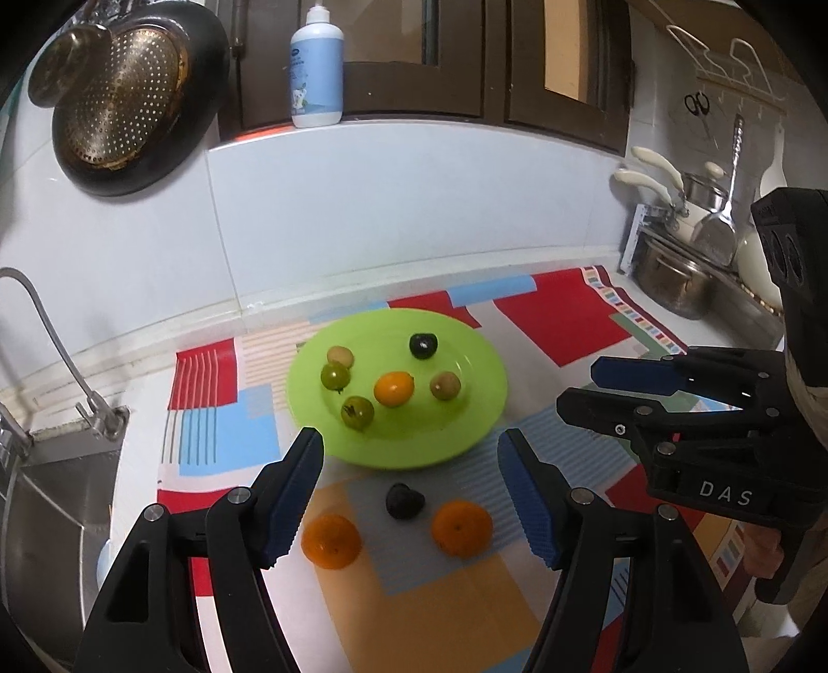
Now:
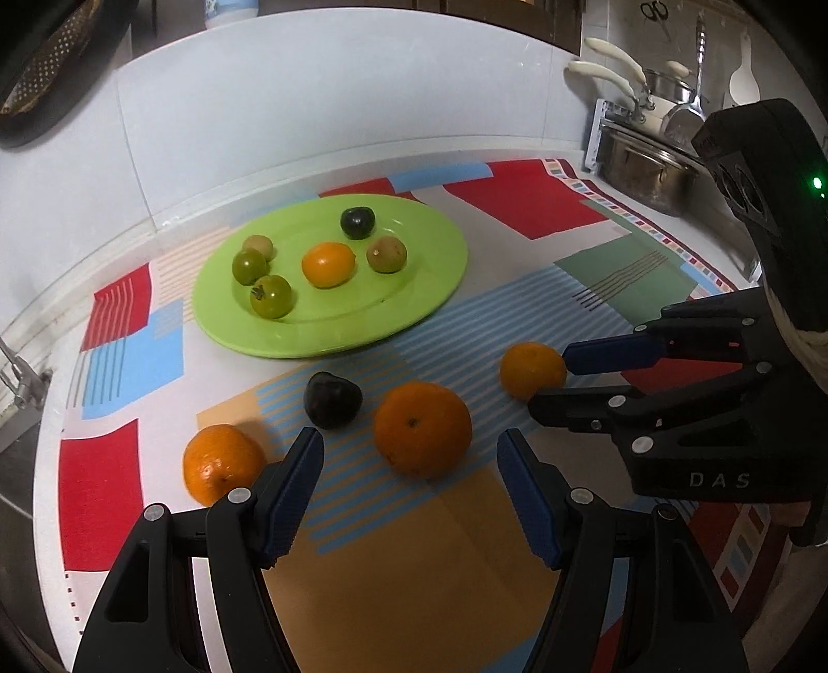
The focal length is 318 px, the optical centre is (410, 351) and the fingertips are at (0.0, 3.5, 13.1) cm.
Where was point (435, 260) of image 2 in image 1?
[483, 389]
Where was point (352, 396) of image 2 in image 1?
[419, 502]
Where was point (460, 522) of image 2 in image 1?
[477, 585]
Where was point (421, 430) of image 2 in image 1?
[464, 532]
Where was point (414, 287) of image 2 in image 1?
[466, 415]
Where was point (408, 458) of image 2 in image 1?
[453, 547]
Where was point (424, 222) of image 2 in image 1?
[475, 350]
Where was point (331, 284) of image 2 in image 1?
[402, 407]
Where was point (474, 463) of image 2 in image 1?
[491, 550]
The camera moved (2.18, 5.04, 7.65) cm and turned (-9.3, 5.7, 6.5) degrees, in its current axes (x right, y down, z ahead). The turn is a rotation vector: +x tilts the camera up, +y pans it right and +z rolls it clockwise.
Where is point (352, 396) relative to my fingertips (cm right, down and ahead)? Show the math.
Match in image 1: (419, 502)
Lens distortion: too large to triangulate
Estimated depth ≈ 14.4 cm
Right of the camera = (x - centre x) · depth / focal length = (352 - 410) · 14.4 / 318 = -2.6 cm
Down from the camera = (y - centre y) · depth / focal length = (396 - 351) · 14.4 / 318 = 2.0 cm
From the fingertips = (right, down, depth) - fingertips = (-2.6, 2.0, 14.4) - (0.0, 3.5, 13.1) = (-2.6, -1.5, 1.3) cm
Is that point where the fingertips would close? no
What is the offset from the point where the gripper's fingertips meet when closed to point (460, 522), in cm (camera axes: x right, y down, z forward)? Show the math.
Match in image 1: (477, 585)
Lens distortion: too large to triangulate
Estimated depth ≈ 12.0 cm
Right of the camera ≈ 2.1 cm
Down from the camera ≈ 7.3 cm
From the fingertips = (right, down, depth) - fingertips = (2.1, 7.3, 12.0) - (0.0, 3.5, 13.1) = (2.1, 3.8, -1.1) cm
Is that point where the fingertips would close? no
